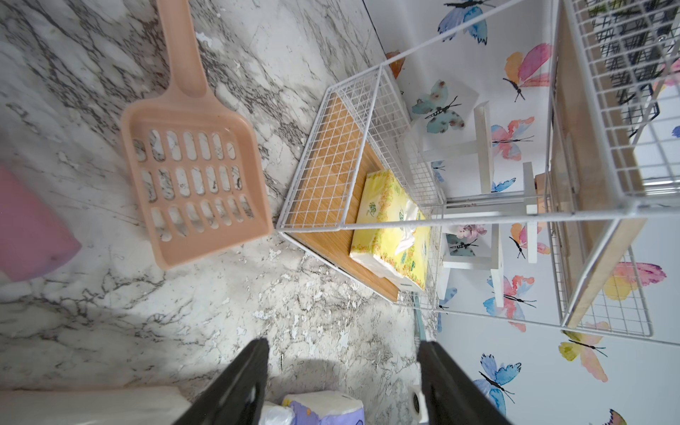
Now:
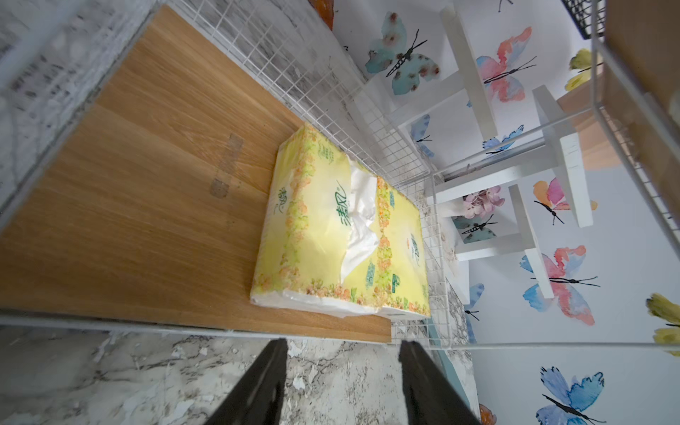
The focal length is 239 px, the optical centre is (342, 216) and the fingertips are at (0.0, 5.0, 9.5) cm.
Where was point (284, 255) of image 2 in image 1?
[375, 238]
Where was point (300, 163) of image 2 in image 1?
[385, 193]
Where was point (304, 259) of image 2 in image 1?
[383, 242]
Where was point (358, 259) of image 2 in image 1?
[402, 248]
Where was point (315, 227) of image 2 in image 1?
[389, 228]
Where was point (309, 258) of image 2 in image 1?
[384, 242]
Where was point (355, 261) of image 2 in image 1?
[401, 249]
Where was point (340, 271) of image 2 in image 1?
[394, 252]
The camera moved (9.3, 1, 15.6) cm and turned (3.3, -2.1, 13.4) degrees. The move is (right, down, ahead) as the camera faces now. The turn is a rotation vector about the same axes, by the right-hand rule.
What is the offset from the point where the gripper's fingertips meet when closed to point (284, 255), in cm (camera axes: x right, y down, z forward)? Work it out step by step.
In image 1: (375, 238)
Lens distortion: small
Corrected for the turn = (375, 238) rotated by (-3.3, 2.1, -13.4) degrees = (390, 243)
Parallax in x = 390 − 284 = 106 px
Pixels from centre = 390 − 342 = 48 px
Depth = (focal length × move right − pixels from centre × move ahead) ÷ parallax = (239 × 9.3 − 48 × 15.6) ÷ 106 = (2222.7 − 748.8) ÷ 106 = 1473.9 ÷ 106 = 13.9 cm
Right of the camera ≈ -3.4 cm
Down from the camera ≈ 2.1 cm
From the fingertips = (right, down, depth) − fingertips = (-3.4, 2.1, 13.9) − (0.0, 5.0, 9.5) = (-3.4, -2.9, 4.4) cm
Between the fingers? no
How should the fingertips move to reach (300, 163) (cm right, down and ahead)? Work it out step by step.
In image 1: (385, 193)
Lens distortion: small
Corrected for the turn = (385, 193) rotated by (-3.3, 2.1, -13.4) degrees = (389, 196)
Parallax in x = 389 − 300 = 89 px
Pixels from centre = 389 − 342 = 47 px
Depth = (focal length × move right − pixels from centre × move ahead) ÷ parallax = (239 × 9.3 − 47 × 15.6) ÷ 89 = (2222.7 − 733.2) ÷ 89 = 1489.5 ÷ 89 = 16.7 cm
Right of the camera ≈ -3.0 cm
Down from the camera ≈ -3.5 cm
From the fingertips = (right, down, depth) − fingertips = (-3.0, -3.5, 16.7) − (0.0, 5.0, 9.5) = (-3.0, -8.5, 7.2) cm
Between the fingers? no
